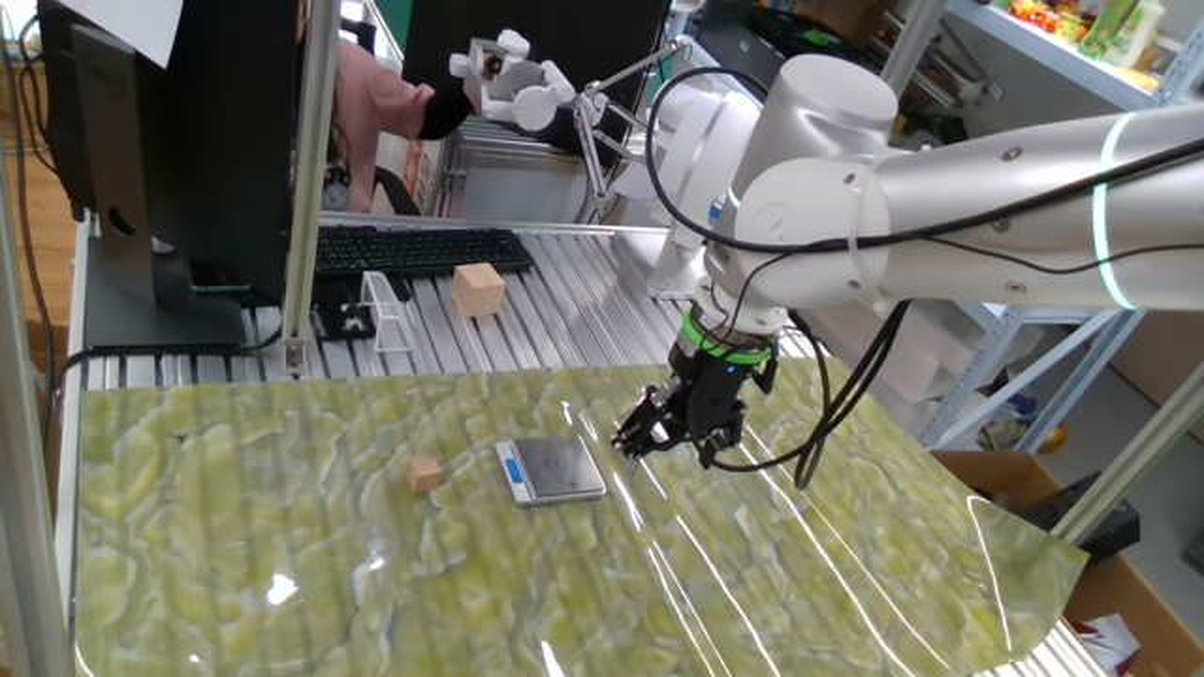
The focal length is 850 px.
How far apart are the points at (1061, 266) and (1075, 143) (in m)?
0.06
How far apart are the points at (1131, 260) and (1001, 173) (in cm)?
7.7
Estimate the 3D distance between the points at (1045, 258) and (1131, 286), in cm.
4.0
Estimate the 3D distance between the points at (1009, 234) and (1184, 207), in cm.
7.8
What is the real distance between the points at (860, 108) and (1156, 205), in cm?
26.8
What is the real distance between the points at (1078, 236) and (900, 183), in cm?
10.5
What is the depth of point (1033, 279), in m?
0.44
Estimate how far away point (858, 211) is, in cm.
50.7
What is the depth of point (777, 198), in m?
0.55
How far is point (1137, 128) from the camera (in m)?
0.40
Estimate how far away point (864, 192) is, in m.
0.51
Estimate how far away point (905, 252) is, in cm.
48.9
